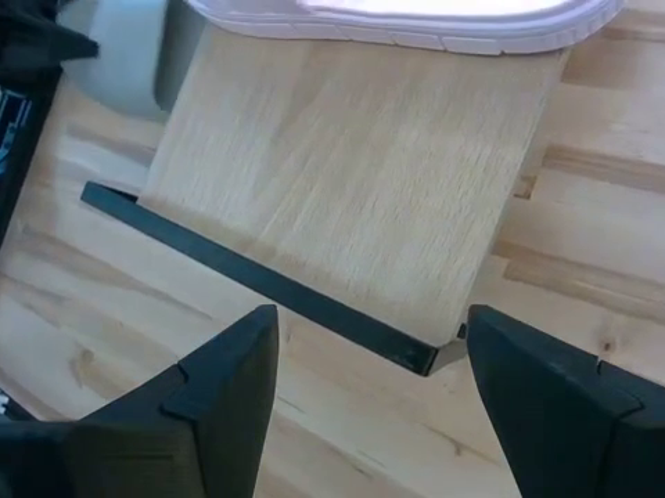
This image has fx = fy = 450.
Q1. Does the camera see point (529, 33) from a shorter distance than point (302, 375)?
1: No
2: Yes
A1. 2: Yes

Q2. Point (500, 423) vs point (389, 404): is the first one farther from the camera?
1: No
2: Yes
A2. 1: No

Q3. What's the additional depth of point (49, 353) compared with point (290, 184)?
1: 16.2 inches
2: 36.1 inches
3: 10.9 inches
4: 24.2 inches
A3. 3: 10.9 inches

Q4. What's the depth of point (654, 58) in this frame?
1: 11.6 inches
2: 21.7 inches
3: 40.5 inches
A4. 1: 11.6 inches

Q5. Report the point-to-point distance between point (654, 58) and point (500, 423).
1: 12.6 inches
2: 20.6 inches
A5. 1: 12.6 inches

Q6. What's the 3D distance point (529, 33) to point (290, 184)?
1: 9.6 inches
2: 4.8 inches
A6. 2: 4.8 inches

